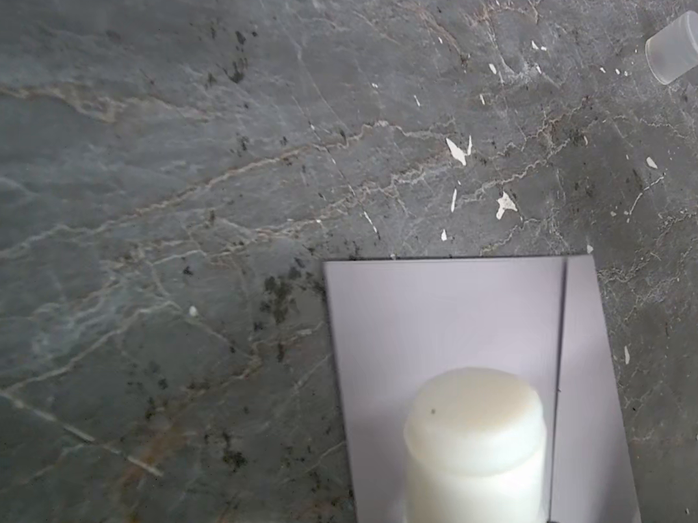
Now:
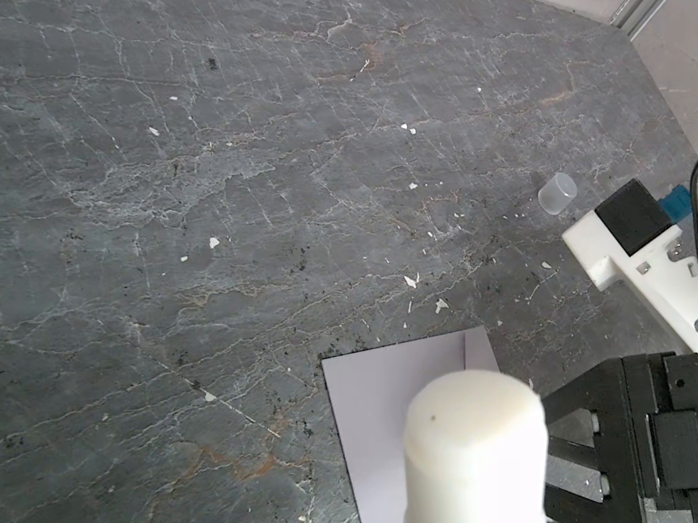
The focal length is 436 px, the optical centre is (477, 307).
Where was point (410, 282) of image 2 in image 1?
[456, 152]
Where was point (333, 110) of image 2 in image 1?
out of view
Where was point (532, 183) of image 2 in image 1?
[639, 25]
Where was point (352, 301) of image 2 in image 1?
[346, 172]
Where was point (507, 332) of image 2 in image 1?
[598, 266]
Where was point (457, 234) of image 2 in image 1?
[535, 80]
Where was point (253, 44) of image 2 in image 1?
out of view
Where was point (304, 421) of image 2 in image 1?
[225, 434]
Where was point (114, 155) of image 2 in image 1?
out of view
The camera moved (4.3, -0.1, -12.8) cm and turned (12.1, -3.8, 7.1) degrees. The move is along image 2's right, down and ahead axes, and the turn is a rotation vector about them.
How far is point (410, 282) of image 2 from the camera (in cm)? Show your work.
In image 1: (456, 152)
Lens distortion: small, but non-square pixels can throw off triangulation
Depth ≈ 28.5 cm
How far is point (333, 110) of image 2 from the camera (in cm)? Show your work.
In image 1: out of view, so can't triangulate
Depth ≈ 31.0 cm
